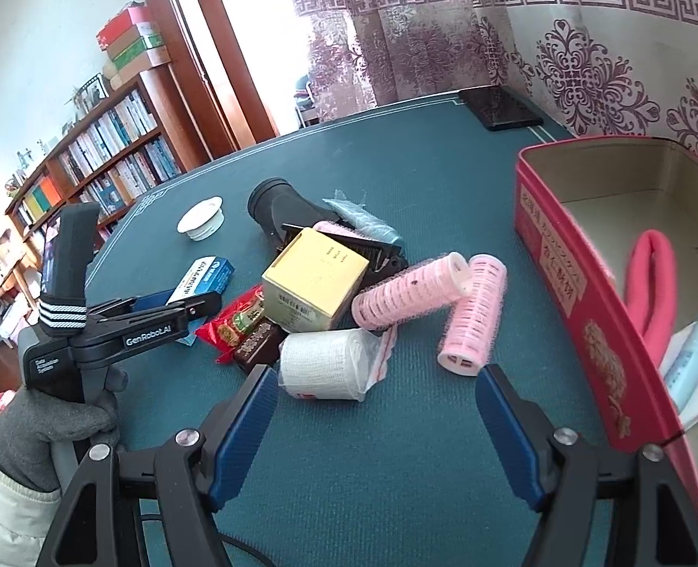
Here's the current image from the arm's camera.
Pixel (375, 203) is how far from the camera? No need to be exact.
Answer: ~31 cm
is pixel (362, 313) further away than 26 cm from cam
Write 1 for yes and 0 for no.
Answer: 0
Say the depth of pixel (289, 87). No need to be exact.
Answer: ~284 cm
Could you estimate how much farther pixel (495, 142) is from the camera than pixel (439, 273)? No need to be exact.
Answer: ~17 cm
Figure out whether pixel (210, 330) or pixel (350, 166) is nearer the camera.
Answer: pixel (210, 330)
